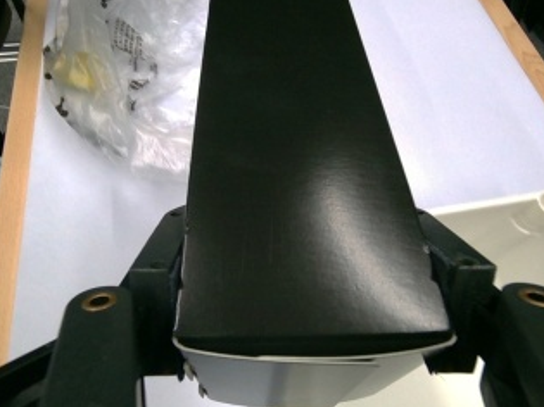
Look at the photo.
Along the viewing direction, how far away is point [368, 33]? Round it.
around 43 cm
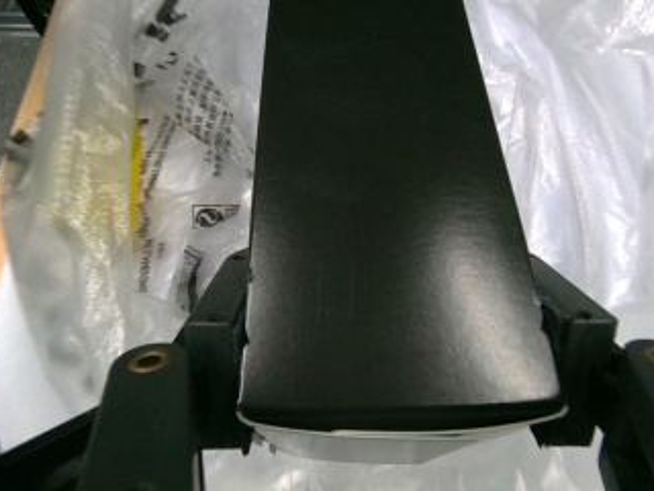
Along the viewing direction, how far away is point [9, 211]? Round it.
around 16 cm
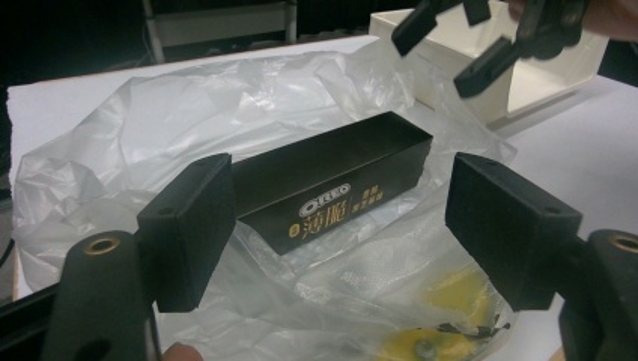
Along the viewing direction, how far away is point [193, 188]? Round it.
around 8 cm
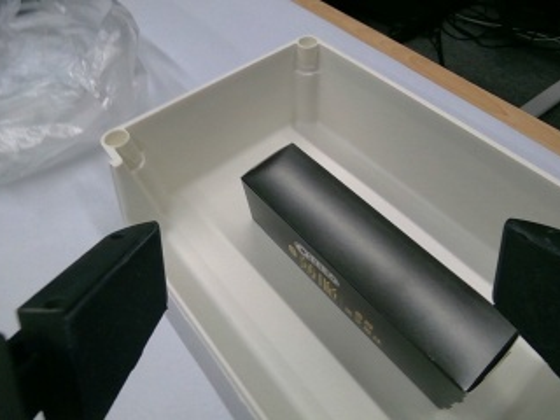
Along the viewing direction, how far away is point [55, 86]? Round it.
around 43 cm
